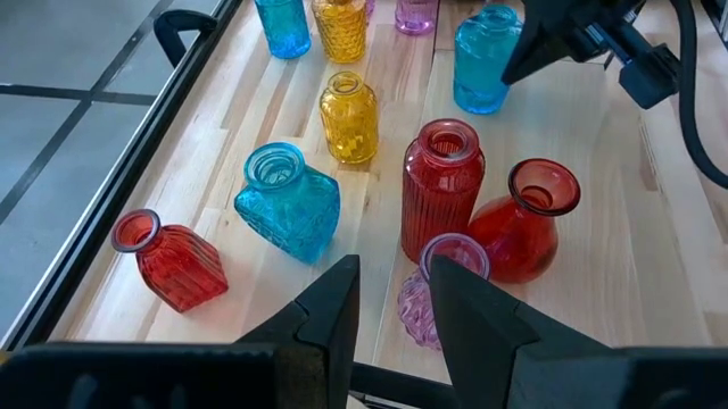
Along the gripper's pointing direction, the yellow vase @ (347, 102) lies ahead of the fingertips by 28.2cm.
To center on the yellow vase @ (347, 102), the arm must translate left.
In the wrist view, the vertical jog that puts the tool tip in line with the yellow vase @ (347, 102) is 2.8cm up.
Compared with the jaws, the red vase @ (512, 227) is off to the right.
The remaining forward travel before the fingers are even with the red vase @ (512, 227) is 13.8cm.
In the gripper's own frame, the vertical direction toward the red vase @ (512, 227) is down.
